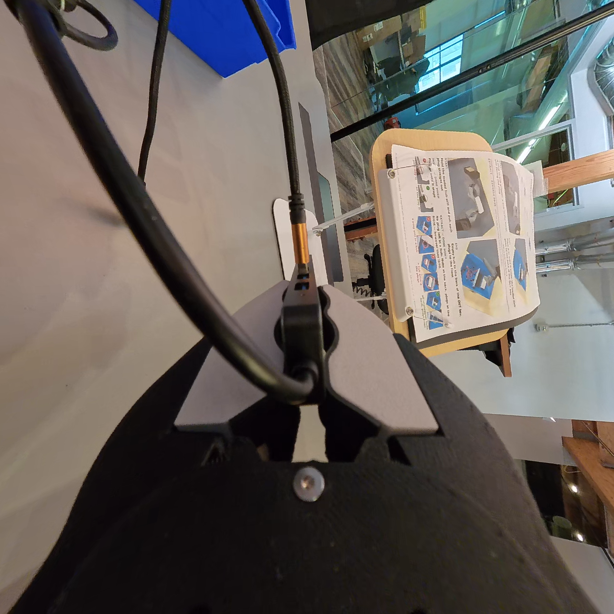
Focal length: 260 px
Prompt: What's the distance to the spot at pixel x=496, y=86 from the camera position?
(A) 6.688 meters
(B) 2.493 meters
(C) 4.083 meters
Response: C

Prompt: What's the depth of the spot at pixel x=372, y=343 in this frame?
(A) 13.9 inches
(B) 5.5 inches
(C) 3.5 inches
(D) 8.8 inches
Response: C

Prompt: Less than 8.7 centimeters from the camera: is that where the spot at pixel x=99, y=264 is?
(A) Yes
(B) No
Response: B

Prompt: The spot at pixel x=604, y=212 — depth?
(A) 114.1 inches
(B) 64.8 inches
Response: A

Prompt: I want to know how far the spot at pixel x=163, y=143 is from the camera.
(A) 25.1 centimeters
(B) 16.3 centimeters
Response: A

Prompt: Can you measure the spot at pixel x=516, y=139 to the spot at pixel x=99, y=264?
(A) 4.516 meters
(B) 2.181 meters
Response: A

